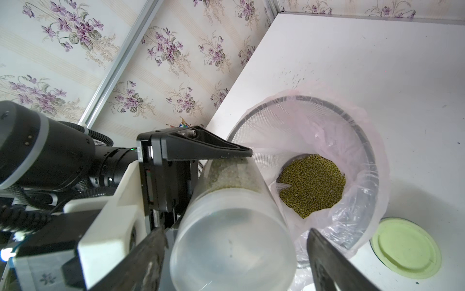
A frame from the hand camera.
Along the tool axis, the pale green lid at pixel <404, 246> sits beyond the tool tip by 10.8cm.
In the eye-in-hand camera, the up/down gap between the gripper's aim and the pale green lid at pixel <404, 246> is 17.0cm down.
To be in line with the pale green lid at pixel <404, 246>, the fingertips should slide 27.7cm right.
